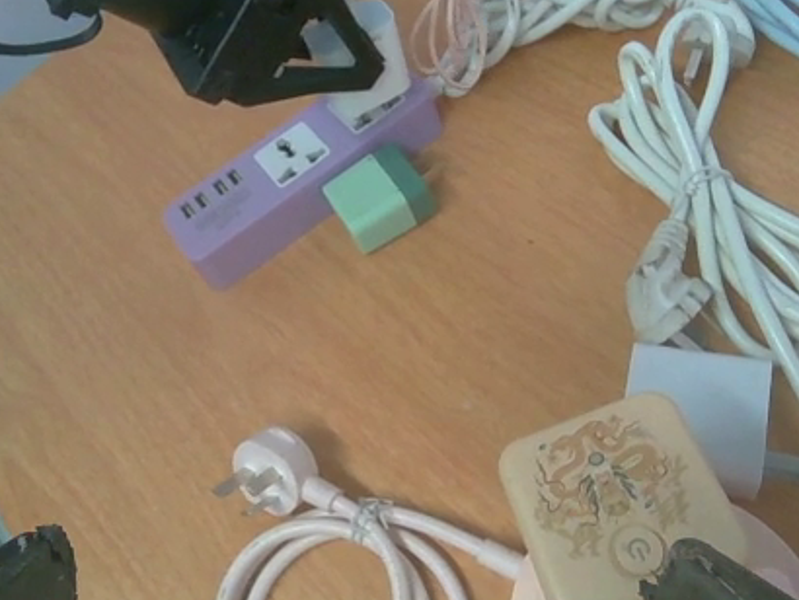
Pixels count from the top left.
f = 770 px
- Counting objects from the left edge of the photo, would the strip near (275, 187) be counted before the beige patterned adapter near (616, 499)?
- Yes
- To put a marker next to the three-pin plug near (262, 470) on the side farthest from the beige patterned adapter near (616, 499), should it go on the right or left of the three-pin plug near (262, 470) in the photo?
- Left
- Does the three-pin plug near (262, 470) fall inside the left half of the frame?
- Yes
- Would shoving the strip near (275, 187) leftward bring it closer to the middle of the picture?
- No
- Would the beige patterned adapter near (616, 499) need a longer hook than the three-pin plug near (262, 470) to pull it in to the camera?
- No
